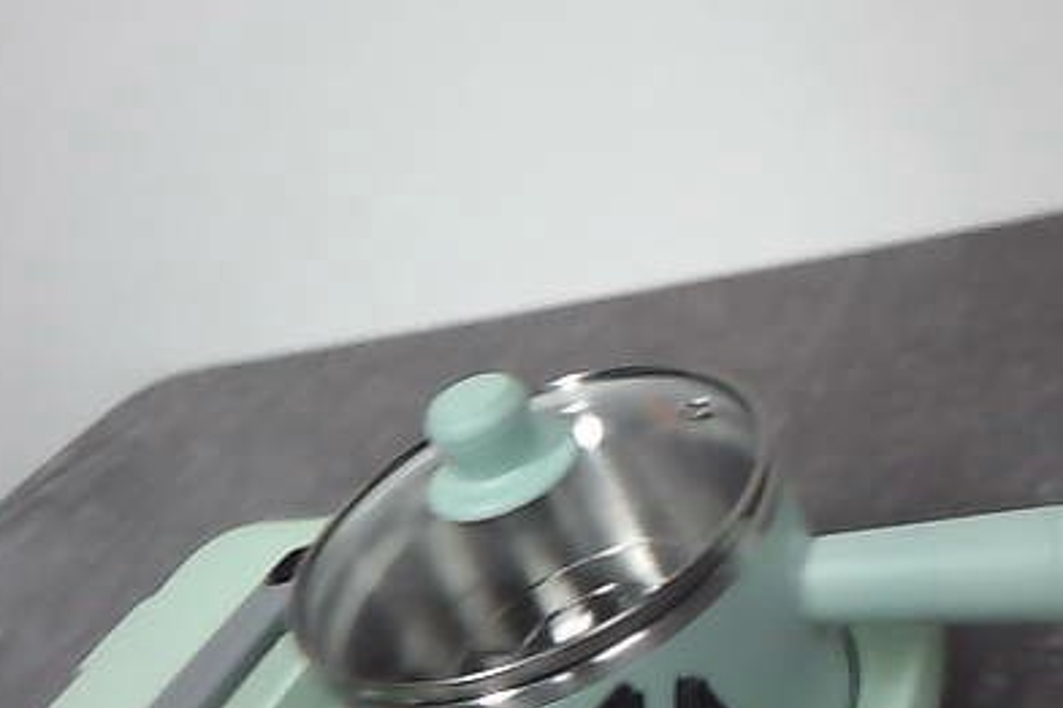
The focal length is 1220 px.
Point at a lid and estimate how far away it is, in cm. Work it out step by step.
Location: (557, 522)
Edges: (362, 707), (694, 375)
Apparent size = √((694 - 362)² + (707 - 375)²) = 470 px
Real size ≈ 14.7 cm
Depth = focal length · real size / apparent size = 1220 · 14.7 / 470 = 38.2 cm
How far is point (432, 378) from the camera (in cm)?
88.9
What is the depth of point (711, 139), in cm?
80.6
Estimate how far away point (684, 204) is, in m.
0.84
